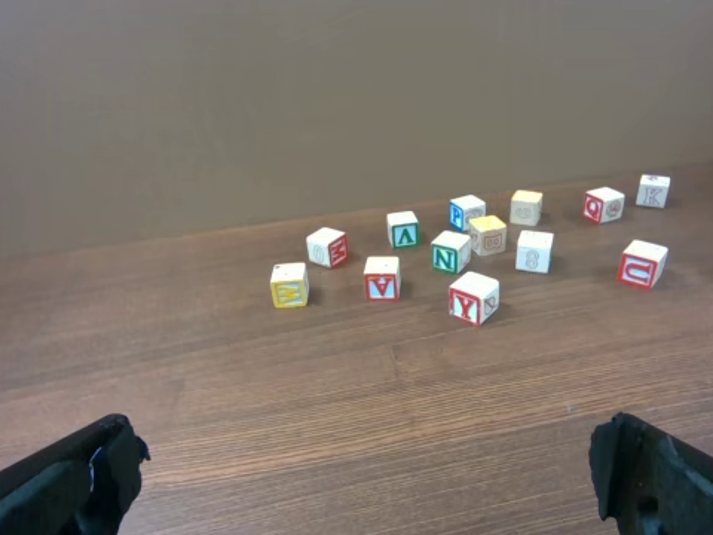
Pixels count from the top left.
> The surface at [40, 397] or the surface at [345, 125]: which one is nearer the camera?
surface at [40, 397]
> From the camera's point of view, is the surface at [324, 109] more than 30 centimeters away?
Yes.
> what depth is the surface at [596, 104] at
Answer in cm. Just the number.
60.7
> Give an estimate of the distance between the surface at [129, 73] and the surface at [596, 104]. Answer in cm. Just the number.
55.7
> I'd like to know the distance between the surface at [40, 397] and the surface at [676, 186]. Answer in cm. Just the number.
72.4
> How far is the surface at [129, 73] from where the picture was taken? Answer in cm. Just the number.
52.0
